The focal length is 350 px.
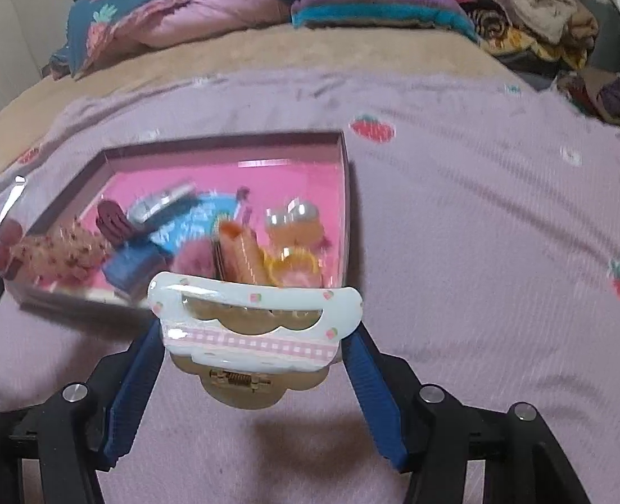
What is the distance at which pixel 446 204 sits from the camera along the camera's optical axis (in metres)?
0.296

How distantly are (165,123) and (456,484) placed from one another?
1.750ft

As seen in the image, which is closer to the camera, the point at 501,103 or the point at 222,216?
the point at 222,216

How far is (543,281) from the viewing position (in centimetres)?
23.0

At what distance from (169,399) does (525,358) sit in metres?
0.231

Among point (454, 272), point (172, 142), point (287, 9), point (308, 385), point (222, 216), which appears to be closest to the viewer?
point (308, 385)

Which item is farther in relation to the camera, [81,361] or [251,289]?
[81,361]

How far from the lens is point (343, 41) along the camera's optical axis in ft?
2.577

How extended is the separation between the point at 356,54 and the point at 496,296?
662mm

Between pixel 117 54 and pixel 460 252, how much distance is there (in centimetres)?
136.3

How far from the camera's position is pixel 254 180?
0.348m

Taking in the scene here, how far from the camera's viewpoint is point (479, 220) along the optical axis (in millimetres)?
280

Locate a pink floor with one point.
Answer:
[335, 183]

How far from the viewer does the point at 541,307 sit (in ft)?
0.704

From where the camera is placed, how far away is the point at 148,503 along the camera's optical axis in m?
0.142

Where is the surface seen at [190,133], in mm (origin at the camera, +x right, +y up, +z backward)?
(-158, 161, -428)

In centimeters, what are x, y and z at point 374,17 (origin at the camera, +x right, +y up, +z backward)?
(23.5, 73.3, -90.3)

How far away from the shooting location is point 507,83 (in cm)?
53.0
